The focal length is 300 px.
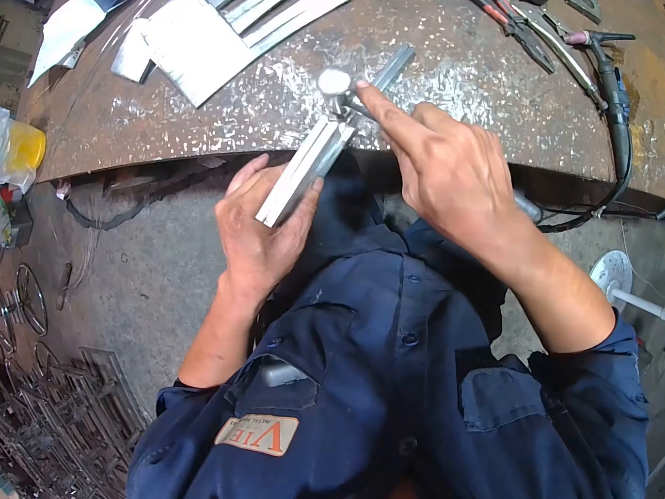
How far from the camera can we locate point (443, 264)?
0.479 m

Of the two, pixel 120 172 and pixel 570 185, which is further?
pixel 570 185

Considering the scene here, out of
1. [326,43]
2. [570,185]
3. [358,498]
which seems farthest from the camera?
[570,185]

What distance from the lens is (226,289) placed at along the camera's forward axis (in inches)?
11.38

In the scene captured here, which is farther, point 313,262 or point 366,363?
point 313,262

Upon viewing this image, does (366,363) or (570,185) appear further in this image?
(570,185)

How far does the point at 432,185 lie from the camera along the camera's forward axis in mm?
196

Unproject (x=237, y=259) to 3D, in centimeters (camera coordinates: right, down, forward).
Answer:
(-8.6, 0.9, 26.1)

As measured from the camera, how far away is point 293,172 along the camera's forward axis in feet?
0.798

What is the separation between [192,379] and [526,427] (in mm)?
364

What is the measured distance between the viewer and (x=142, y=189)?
3.428 feet

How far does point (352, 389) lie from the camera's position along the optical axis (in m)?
0.222

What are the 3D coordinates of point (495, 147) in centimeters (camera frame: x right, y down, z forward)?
(12.6, -8.0, 19.7)

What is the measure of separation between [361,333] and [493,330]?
14.18 inches

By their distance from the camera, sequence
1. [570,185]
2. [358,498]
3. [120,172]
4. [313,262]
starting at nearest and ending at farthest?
[358,498]
[313,262]
[120,172]
[570,185]

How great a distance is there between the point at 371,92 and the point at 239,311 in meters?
0.235

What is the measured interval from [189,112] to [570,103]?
507 mm

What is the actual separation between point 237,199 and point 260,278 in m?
0.075

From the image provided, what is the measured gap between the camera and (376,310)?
31.1cm

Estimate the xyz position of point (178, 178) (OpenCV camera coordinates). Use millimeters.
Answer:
(-595, -271, 1018)

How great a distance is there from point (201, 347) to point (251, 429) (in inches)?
5.60

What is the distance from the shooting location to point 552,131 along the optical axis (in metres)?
0.279

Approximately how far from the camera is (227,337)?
0.301m
